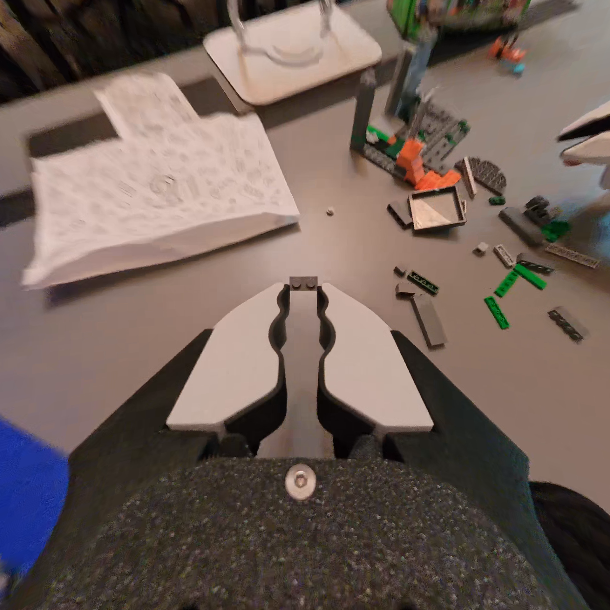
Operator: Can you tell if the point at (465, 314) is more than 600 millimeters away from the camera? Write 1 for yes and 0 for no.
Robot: 0
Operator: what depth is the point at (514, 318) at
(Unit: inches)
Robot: ~9.7 inches.
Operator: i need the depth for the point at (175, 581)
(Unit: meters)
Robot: ~0.038 meters.
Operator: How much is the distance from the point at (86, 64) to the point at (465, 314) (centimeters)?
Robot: ~230.8 centimeters.
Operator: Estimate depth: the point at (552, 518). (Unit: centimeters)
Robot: ~17.8 centimeters.
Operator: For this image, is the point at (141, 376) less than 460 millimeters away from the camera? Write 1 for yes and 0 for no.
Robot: 1
